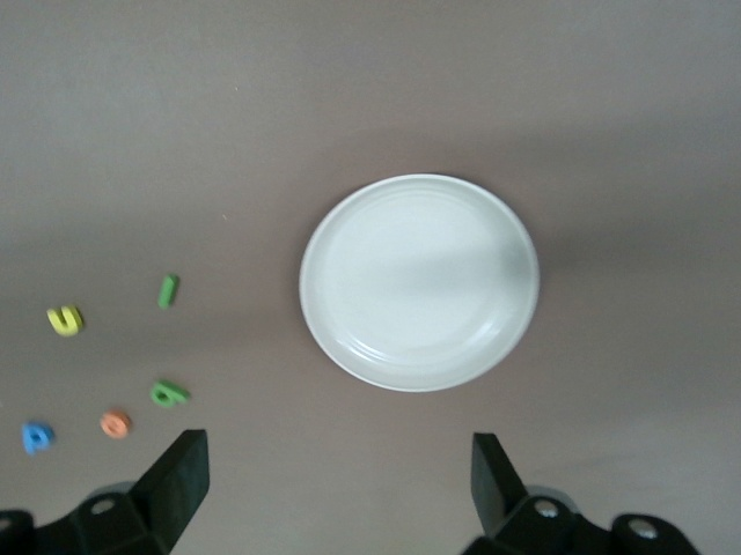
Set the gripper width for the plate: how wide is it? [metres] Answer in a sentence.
The real width of the plate is roughly 0.199 metres.
